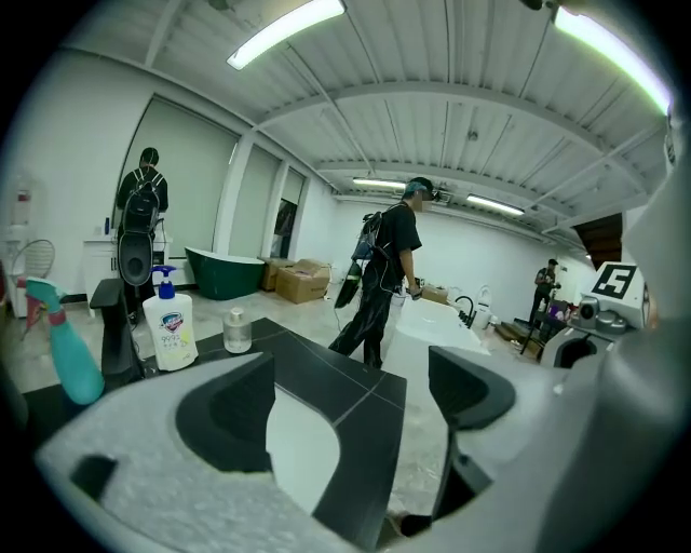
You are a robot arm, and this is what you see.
**Question:** How far off is the spot at pixel (257,139) from whoever took this picture?
**Answer:** 2.16 m

**Question:** How far off is the spot at pixel (472,235) from whoever took this picture?
**Answer:** 3.45 m

**Question:** How far off is the spot at pixel (353,324) from whoever took this picture?
**Answer:** 1.28 m

**Question:** How far off is the spot at pixel (295,142) from whoever took this picture?
**Answer:** 2.61 m

**Question:** How far off is the spot at pixel (464,332) from whoever took this picture?
**Answer:** 1.28 m

**Question:** How far off is the spot at pixel (395,400) from whoever took this picture?
**Answer:** 0.30 m

**Question:** i need the depth for the spot at pixel (410,367)
**Answer:** 1.05 m

**Question:** The spot at pixel (464,332) is how far from the spot at pixel (410,367)?
**Answer:** 0.69 m

